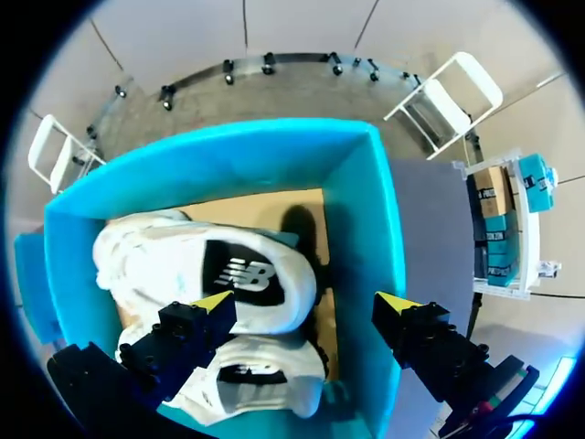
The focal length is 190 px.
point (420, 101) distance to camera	1284mm.
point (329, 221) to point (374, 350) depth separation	92mm.
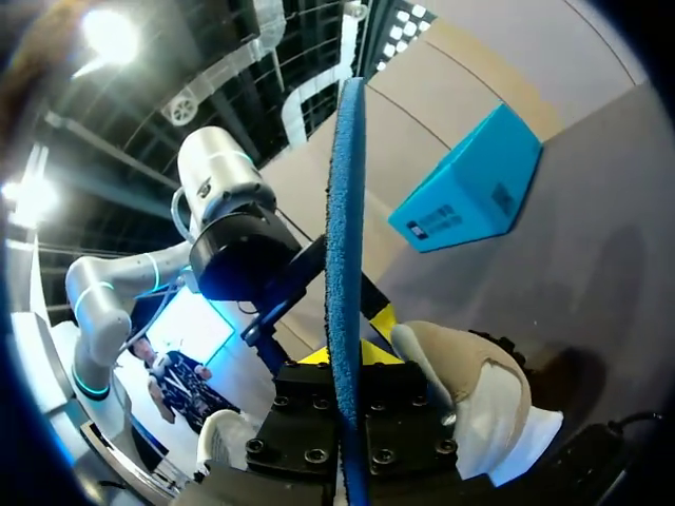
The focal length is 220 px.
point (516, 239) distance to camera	253mm.
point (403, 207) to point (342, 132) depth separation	433mm.
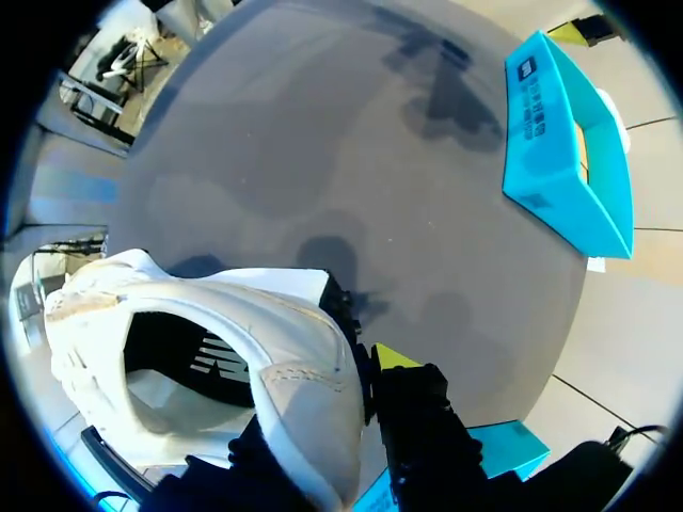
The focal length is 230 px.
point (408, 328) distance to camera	275mm.
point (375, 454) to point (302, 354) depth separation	220mm.
